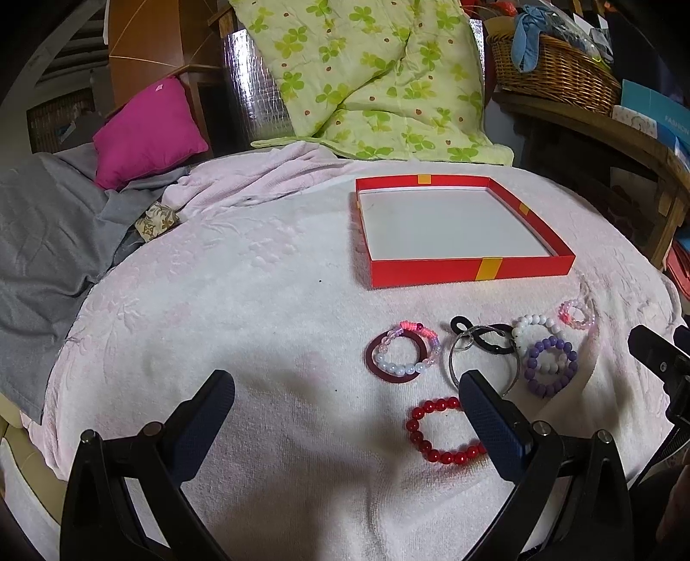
Seen from the camera, which is farther off, the surface at <455, 276> or the surface at <406, 482>?
surface at <455, 276>

Seen from the camera, which is farther off, the surface at <170, 275> or the surface at <321, 379>?
surface at <170, 275>

Seen from the camera, which is farther off, the surface at <324, 474> or the surface at <259, 411>?
surface at <259, 411>

What distance is there between the surface at <406, 482> and the surface at <170, 275>? [centimeters]
39.0

Find the distance between the surface at <455, 276> and the surface at <321, 379>. [centimeters]
16.3

Estimate the camera's range to the surface at <391, 253>. [centimeters]
29.9

distance the surface at <391, 253> and the surface at <259, 411>
[centimeters]
21.6

